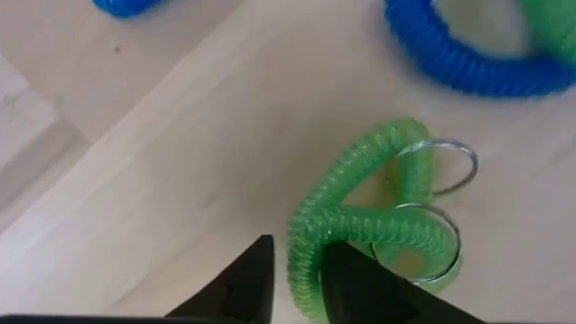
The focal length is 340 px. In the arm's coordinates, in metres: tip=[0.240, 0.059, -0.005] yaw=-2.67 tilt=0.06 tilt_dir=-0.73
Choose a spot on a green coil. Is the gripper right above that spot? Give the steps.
Green coil: pixel (327, 222)
Going straight down, the gripper lands at: (286, 249)
Gap right in the image ≈ 0.010 m
Gap up in the image ≈ 0.015 m
Image right, in the arm's axes = (cos(yaw), sin(yaw)) = (cos(-2.67), sin(-2.67)) = (-0.891, -0.454)
Image up, in the arm's axes = (-sin(yaw), cos(yaw)) = (0.454, -0.891)
Move = gap right × image right + gap up × image up = 0.010 × (-0.891, -0.454) + 0.015 × (0.454, -0.891) = (-0.002, -0.018) m
New position = tip + move = (0.240, 0.059) + (-0.002, -0.018) = (0.238, 0.041) m
Length of the move = √((-0.002)² + (-0.018)²) = 0.018 m
Lined up (within 0.02 m)? 0.018 < 0.02, so yes
